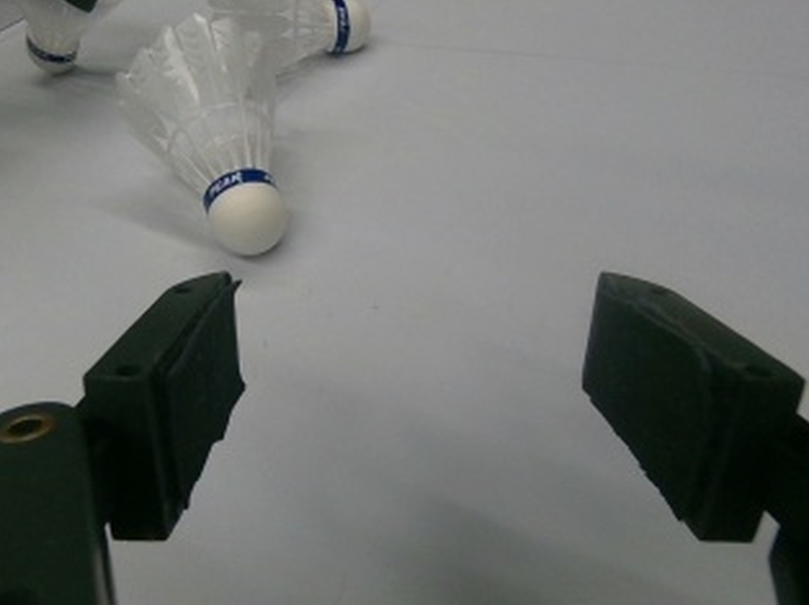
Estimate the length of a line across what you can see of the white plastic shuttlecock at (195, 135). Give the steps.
Real size ≈ 4.8 cm
Edge pixels: (137, 135), (271, 135)
Size in the image = 271 - 137 = 134 px
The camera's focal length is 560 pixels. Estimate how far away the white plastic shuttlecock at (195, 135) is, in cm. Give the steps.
Depth = focal length * real size / size in the image = 560 * 4.8 / 134 = 20.1 cm
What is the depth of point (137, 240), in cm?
20.8
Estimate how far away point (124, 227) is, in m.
0.214
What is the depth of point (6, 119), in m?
0.289
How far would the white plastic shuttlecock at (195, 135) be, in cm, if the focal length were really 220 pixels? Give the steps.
Depth = focal length * real size / size in the image = 220 * 4.8 / 134 = 7.9 cm
